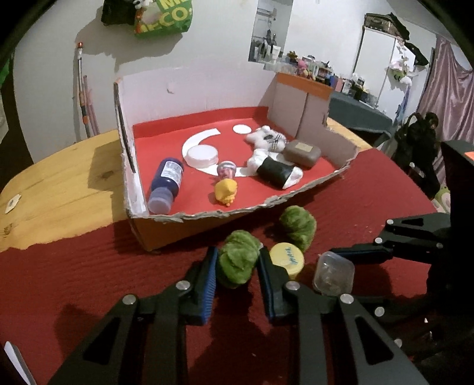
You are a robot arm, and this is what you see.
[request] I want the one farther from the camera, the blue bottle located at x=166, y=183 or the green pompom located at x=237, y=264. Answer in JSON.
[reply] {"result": "blue bottle"}
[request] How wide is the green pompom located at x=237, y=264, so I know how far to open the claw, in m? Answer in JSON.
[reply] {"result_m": 0.024}
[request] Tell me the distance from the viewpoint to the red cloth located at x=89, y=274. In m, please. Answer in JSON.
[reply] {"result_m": 0.114}
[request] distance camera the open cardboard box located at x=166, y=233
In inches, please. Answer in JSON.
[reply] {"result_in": 5.0}
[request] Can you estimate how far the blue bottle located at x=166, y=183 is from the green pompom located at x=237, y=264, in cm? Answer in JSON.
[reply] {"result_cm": 9.8}
